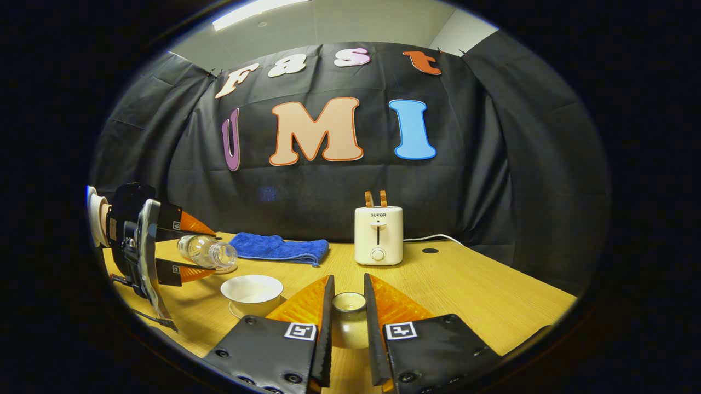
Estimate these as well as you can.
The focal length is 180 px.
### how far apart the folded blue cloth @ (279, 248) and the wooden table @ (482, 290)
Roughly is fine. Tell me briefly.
Roughly 551mm.

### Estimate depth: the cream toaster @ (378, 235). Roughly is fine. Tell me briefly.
About 424mm.

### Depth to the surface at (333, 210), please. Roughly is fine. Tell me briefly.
Somewhere near 691mm.

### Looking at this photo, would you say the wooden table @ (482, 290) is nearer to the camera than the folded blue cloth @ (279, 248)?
yes

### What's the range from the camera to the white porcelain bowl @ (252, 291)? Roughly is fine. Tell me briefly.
About 185mm from the camera.

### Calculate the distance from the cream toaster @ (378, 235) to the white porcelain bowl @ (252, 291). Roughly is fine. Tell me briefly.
Somewhere around 316mm.

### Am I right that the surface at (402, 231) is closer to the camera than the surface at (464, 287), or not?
no

